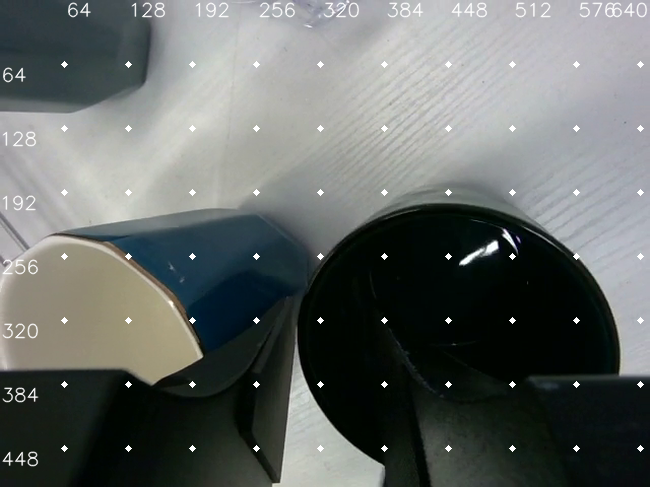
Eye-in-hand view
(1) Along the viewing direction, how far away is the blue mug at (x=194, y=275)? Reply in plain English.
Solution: That's 4.8 inches.
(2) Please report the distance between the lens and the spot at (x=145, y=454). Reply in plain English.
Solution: About 1.6 inches.
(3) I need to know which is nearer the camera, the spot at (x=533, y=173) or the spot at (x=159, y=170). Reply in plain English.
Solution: It looks like the spot at (x=533, y=173) is nearer.
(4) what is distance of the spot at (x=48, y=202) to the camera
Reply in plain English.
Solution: About 10.4 inches from the camera.
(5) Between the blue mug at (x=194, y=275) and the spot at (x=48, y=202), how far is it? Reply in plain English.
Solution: Estimated: 8.2 inches.
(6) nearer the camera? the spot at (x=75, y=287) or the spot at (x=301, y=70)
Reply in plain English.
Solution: The spot at (x=75, y=287) is nearer.
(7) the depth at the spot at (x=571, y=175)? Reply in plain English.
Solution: Its depth is about 6.7 inches.
